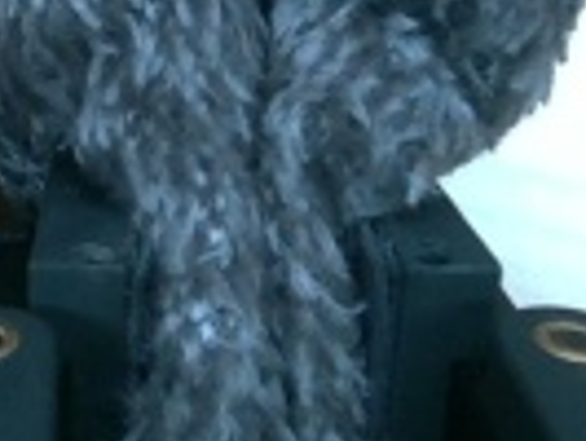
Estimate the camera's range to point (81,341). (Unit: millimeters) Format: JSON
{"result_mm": 77}
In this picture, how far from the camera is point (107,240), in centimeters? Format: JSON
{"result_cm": 8}
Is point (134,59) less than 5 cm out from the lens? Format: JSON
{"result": false}
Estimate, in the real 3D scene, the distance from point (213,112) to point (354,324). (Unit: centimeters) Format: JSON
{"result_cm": 2}
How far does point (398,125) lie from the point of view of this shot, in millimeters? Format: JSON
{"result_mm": 85}
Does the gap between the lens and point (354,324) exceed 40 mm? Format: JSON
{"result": true}
